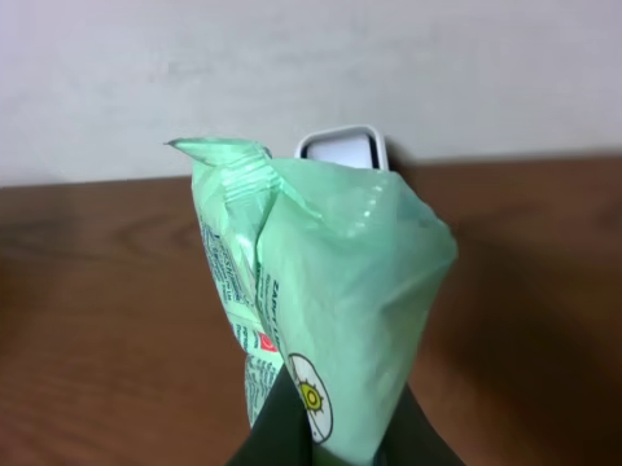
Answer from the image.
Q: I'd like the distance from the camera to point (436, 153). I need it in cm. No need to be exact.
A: 44 cm
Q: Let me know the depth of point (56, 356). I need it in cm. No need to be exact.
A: 43 cm
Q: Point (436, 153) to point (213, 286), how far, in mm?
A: 272 mm
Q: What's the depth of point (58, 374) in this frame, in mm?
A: 411 mm
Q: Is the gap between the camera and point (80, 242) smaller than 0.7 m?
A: Yes
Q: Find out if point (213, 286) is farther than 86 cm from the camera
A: No
